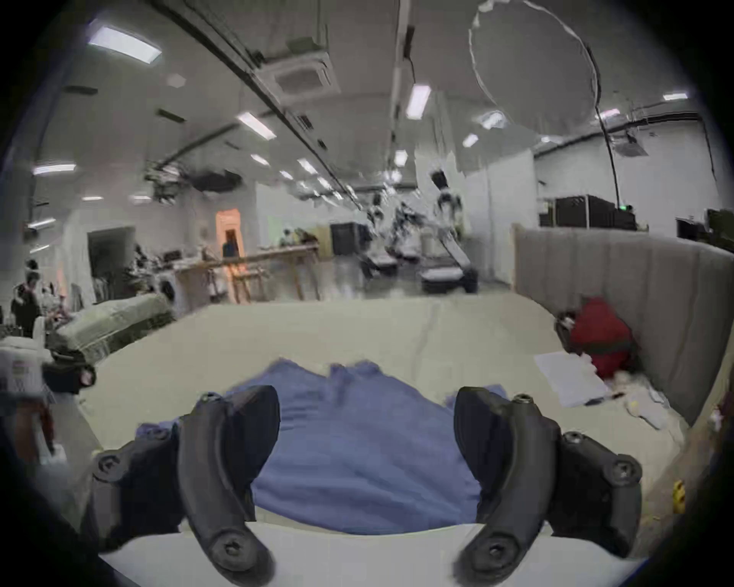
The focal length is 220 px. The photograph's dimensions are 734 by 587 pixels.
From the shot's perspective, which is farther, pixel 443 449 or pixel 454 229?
pixel 454 229

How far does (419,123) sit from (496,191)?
401.5cm

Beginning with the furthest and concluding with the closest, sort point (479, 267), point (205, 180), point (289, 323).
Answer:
1. point (205, 180)
2. point (479, 267)
3. point (289, 323)

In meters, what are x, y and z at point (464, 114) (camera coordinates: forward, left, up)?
(5.047, -3.203, 5.933)

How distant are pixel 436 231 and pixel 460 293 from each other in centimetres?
79.4

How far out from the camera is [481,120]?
5235 mm

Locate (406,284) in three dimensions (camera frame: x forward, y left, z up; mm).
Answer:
(3348, -616, 142)

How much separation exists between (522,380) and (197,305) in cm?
326.5

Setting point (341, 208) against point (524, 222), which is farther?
point (341, 208)

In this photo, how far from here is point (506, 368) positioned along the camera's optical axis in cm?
45.5

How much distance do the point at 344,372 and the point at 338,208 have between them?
8308 millimetres

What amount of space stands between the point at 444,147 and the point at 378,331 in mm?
6287

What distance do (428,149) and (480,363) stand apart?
249.45 inches

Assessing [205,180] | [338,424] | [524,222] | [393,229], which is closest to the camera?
[338,424]

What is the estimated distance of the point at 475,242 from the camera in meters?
3.445

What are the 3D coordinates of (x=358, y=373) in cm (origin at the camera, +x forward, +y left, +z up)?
(49.5, 2.1, -18.9)

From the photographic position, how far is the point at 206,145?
513.4cm

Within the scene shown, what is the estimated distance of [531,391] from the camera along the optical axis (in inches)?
14.09

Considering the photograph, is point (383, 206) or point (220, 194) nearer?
point (383, 206)

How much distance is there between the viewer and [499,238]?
2749mm

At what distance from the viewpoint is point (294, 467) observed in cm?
25.1

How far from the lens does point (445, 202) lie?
2.203 meters

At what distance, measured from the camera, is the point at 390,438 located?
1.004 feet
